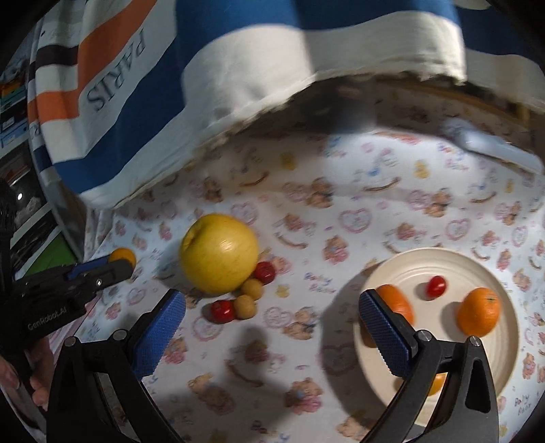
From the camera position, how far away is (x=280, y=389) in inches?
5.21

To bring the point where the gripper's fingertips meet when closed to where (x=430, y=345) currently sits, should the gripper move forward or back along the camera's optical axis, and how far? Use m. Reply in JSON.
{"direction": "back", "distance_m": 0.077}

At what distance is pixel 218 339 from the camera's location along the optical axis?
0.179 metres

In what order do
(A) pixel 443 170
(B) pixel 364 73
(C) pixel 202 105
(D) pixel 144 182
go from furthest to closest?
(D) pixel 144 182 > (A) pixel 443 170 > (B) pixel 364 73 > (C) pixel 202 105

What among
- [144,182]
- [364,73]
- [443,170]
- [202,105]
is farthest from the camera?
[144,182]

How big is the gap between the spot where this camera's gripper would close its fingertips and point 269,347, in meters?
0.079

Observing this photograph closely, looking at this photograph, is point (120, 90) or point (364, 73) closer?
point (364, 73)

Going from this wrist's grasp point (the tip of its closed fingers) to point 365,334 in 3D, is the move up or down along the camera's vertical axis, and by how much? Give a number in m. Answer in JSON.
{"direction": "down", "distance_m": 0.048}

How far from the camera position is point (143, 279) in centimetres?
26.3

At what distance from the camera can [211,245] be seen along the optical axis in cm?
18.1

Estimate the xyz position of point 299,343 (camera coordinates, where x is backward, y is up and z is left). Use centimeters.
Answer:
(-16.6, -10.1, -2.5)

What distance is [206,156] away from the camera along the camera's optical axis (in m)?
0.224

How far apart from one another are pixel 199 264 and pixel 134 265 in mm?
63

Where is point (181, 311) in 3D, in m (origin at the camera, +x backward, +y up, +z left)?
(-0.101, -0.045, 0.050)

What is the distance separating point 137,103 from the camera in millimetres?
151

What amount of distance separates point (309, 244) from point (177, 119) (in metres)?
0.194

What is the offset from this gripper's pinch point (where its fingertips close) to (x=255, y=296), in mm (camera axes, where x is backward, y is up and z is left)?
(-78, -32, 18)

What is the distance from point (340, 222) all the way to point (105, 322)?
334mm

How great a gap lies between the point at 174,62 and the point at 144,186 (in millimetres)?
134

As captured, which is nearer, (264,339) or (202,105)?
(202,105)

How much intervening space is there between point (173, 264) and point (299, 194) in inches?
8.17

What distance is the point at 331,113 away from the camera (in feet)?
0.564

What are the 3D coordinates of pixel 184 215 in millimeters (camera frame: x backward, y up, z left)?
(-291, 21, 131)

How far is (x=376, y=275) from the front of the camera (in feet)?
0.597

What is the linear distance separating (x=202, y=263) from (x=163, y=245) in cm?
18.4

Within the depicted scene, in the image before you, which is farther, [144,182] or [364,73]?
[144,182]

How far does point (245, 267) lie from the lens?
0.198 meters
